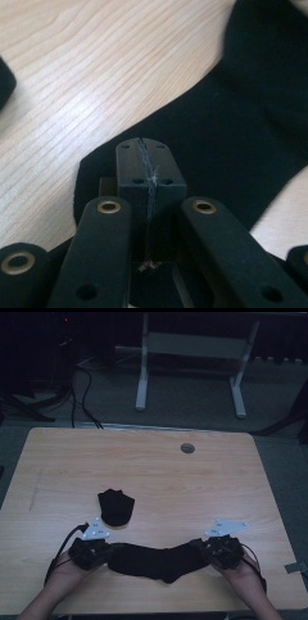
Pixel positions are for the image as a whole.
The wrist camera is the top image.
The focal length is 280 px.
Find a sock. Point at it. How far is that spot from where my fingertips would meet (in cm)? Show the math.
Where the fingertips would meet: at (138, 172), depth ≈ 11.4 cm
Sock: at (240, 141), depth ≈ 16.5 cm
Forward = object depth - fingertip depth = 16.5 - 11.4 = 5.1 cm
Right of the fingertips ≈ 6.6 cm
Down from the fingertips ≈ -1.5 cm
Distance = √(forward² + right² + down²) = √(5.1² + 6.6² + (-1.5)²) = 8.5 cm
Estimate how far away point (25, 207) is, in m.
0.127
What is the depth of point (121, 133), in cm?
15.6
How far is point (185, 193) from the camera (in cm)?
8.0
